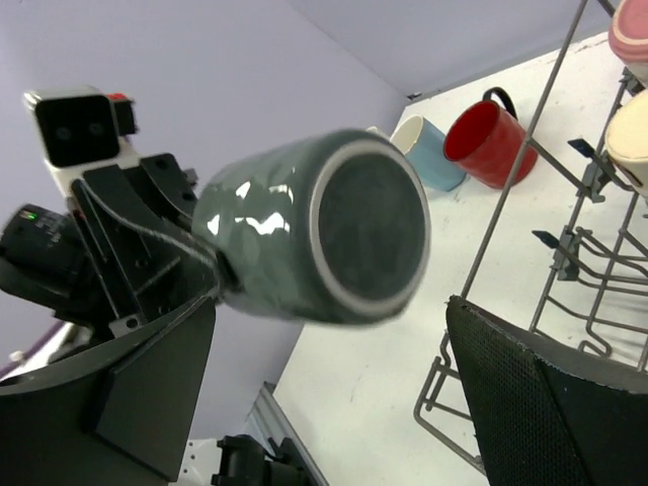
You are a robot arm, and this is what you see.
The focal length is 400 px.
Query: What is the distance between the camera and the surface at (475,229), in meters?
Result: In camera coordinates, the surface at (475,229) has a depth of 0.544 m.
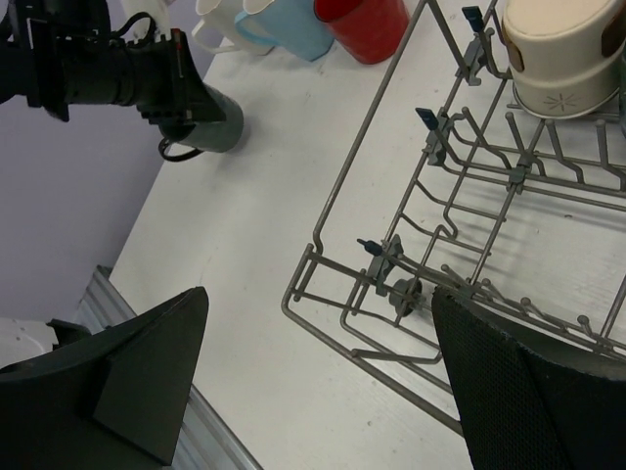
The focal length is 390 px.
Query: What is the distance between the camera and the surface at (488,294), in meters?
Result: In camera coordinates, the surface at (488,294) has a depth of 0.309 m.
